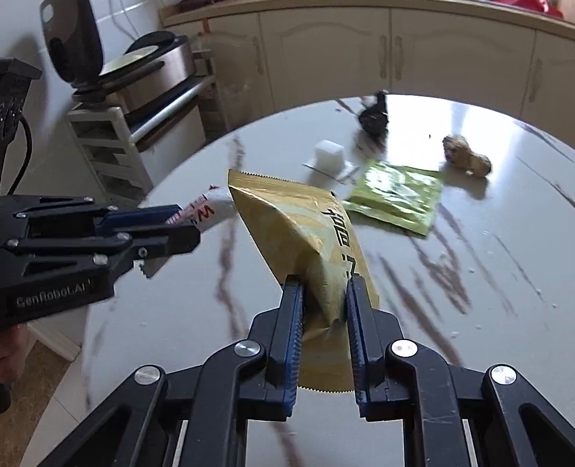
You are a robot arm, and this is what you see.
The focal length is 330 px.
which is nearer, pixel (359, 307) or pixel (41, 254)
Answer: pixel (359, 307)
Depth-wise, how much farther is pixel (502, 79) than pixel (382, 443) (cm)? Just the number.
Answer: 56.0
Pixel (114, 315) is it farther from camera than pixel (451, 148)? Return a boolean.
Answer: false
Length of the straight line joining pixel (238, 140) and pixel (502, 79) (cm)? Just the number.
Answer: 81.2
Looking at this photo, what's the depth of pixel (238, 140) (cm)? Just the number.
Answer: 40.0
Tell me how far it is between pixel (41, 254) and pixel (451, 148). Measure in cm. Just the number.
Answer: 33.9
